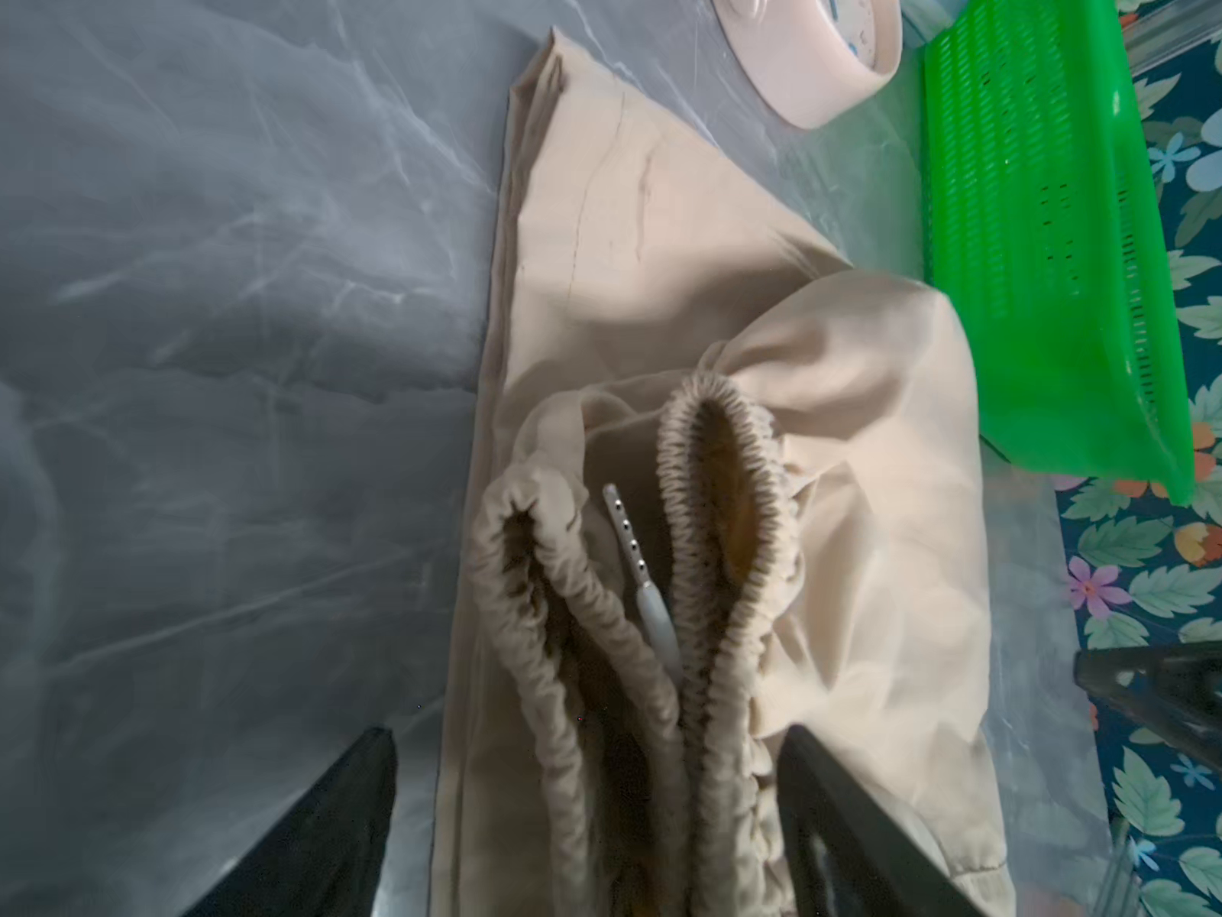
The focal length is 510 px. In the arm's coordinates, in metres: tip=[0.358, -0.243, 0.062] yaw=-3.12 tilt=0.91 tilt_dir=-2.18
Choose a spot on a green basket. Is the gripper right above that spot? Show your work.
Green basket: pixel (1045, 234)
Spot straight below the gripper: (478, 716)
Error right in the picture ≈ 0.302 m
Error up in the picture ≈ 0.214 m
Picture right, in the arm's axes = (cos(yaw), sin(yaw)) = (cos(-3.12), sin(-3.12)) = (-1.000, -0.022)
Picture up, in the arm's axes = (-sin(yaw), cos(yaw)) = (0.022, -1.000)
Move = error right · picture right + error up · picture up = 0.302 · (-1.000, -0.022) + 0.214 · (0.022, -1.000) = (-0.297, -0.221) m
New position = tip + move = (0.358, -0.243) + (-0.297, -0.221) = (0.061, -0.464) m
Length of the move = √((-0.297)² + (-0.221)²) = 0.370 m
Lined up (within 0.02 m)? 0.370 ≥ 0.02, so no
